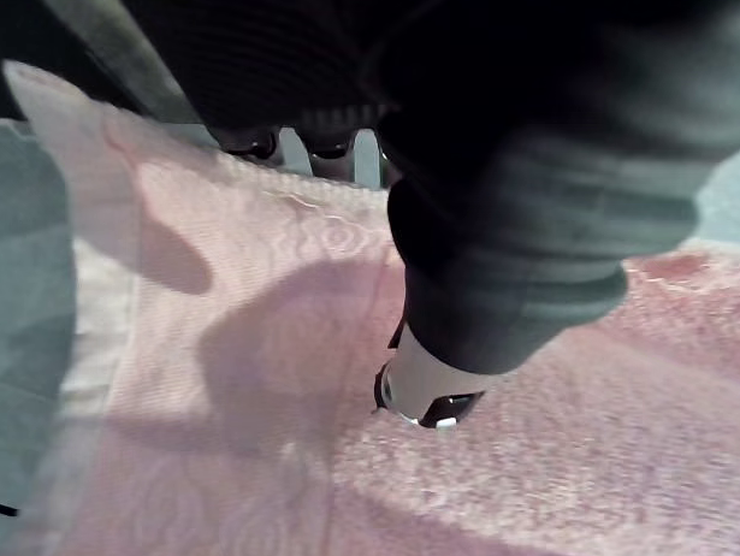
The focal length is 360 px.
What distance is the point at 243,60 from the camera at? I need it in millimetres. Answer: roughly 77 mm
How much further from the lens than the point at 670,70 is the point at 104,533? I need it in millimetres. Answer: roughly 110 mm
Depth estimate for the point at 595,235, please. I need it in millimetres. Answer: roughly 52 mm
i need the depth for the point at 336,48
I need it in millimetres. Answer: roughly 69 mm
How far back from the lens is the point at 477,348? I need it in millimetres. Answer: roughly 71 mm
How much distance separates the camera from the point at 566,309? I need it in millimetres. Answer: roughly 62 mm
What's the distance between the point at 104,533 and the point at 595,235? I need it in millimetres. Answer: roughly 203 mm
